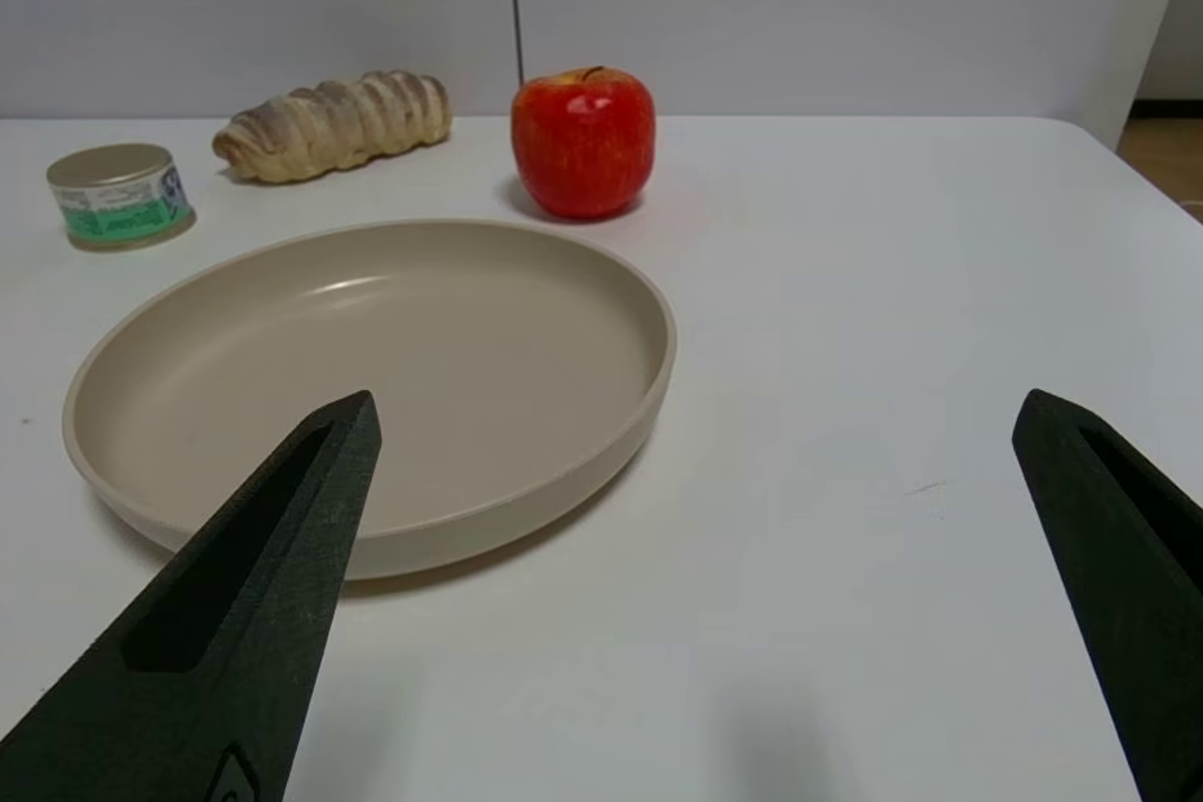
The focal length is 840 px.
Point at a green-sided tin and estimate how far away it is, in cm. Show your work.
Location: (118, 187)
Endpoints: (65, 216), (177, 174)
Size in the image = √((177 - 65)² + (216 - 174)²) = 120 px
Physical size ≈ 6.1 cm
Distance = focal length · physical size / size in the image = 840 · 6.1 / 120 = 42.7 cm
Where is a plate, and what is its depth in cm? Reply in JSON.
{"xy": [503, 333], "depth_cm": 36.6}
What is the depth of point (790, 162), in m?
0.547
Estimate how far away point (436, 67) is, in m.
0.615
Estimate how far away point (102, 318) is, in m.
0.393
